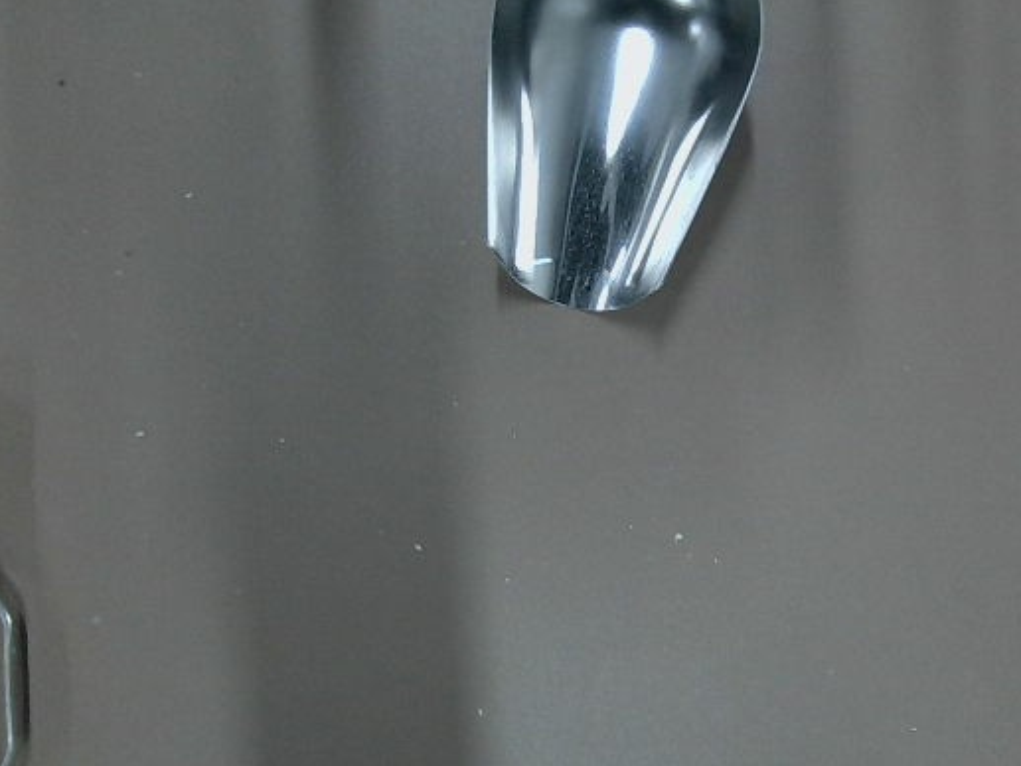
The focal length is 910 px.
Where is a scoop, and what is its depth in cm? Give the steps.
Location: (627, 48)
Edges: (488, 130), (731, 130)
Span in pixels = 731 - 488 = 243 px
True span ~ 8.9 cm
Distance = focal length * true span / span in pixels = 910 * 8.9 / 243 = 33.3 cm
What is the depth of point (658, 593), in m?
0.360
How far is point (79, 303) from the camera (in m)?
0.359
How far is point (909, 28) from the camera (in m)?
0.363
